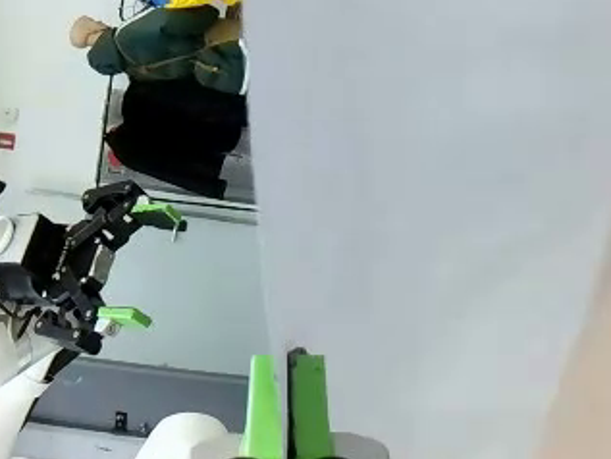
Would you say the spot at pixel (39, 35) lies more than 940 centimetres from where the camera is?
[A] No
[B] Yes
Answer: A
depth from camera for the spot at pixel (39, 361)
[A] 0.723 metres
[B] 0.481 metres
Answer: A
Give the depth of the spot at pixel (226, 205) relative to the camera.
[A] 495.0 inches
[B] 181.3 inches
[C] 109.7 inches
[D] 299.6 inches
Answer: B
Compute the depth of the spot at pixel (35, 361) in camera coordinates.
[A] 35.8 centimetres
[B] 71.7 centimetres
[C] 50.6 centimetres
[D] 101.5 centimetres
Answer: B
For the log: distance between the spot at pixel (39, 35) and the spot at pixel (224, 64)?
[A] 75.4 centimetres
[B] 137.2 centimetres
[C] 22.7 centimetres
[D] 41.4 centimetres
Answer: B
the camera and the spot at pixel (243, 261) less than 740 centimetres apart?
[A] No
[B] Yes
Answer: B
